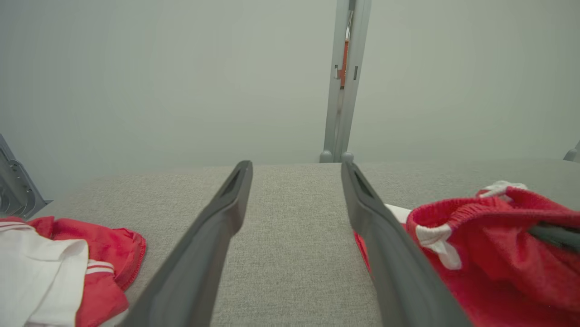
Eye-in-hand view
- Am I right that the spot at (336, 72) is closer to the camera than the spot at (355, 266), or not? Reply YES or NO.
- NO
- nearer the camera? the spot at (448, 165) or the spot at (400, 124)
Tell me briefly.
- The spot at (448, 165) is in front.
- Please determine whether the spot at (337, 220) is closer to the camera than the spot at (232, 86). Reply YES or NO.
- YES
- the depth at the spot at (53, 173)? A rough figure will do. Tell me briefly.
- It's roughly 677 mm from the lens.
